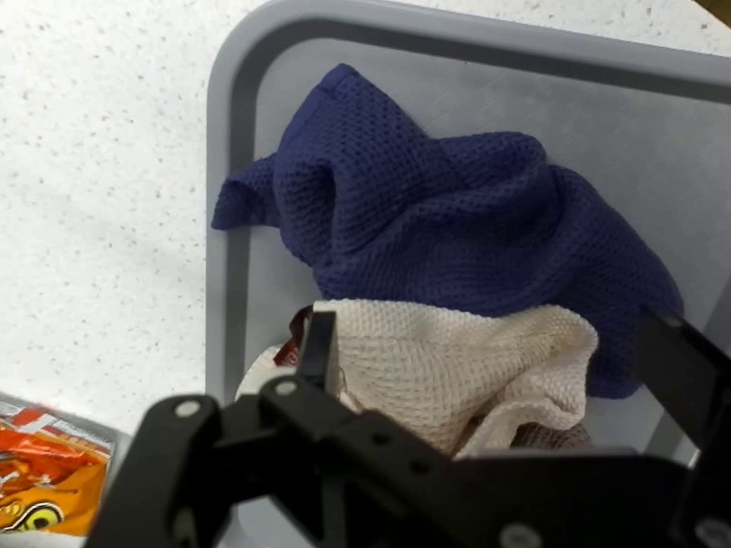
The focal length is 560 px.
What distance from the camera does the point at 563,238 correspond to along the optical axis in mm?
256

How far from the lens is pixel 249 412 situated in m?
0.114

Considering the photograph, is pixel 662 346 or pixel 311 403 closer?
pixel 311 403

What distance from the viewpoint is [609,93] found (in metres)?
0.263

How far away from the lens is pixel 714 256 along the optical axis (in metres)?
0.295

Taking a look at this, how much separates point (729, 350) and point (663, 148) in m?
0.121

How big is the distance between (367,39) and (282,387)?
199mm

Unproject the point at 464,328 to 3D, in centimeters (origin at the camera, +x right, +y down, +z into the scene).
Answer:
(4.4, 2.4, 24.4)

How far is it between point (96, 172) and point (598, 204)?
265mm

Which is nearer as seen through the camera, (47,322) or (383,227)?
(383,227)

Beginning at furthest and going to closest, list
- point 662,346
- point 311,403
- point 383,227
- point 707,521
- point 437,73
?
point 437,73, point 383,227, point 662,346, point 311,403, point 707,521

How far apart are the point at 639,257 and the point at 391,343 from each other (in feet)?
0.443

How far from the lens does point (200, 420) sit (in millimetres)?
102

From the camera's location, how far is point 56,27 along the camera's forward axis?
0.910 feet

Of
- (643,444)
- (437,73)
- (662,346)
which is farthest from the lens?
(643,444)

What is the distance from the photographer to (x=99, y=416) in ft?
1.289

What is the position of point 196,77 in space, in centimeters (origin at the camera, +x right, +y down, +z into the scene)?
(-8.5, -9.9, 28.2)

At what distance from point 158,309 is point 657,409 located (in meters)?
0.317

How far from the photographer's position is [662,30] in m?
0.252

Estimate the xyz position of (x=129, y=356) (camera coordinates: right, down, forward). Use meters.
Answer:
(-0.153, 0.054, 0.367)

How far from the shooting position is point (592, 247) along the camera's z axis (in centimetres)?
25.4

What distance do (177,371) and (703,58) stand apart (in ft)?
1.115

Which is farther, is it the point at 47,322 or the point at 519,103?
the point at 47,322
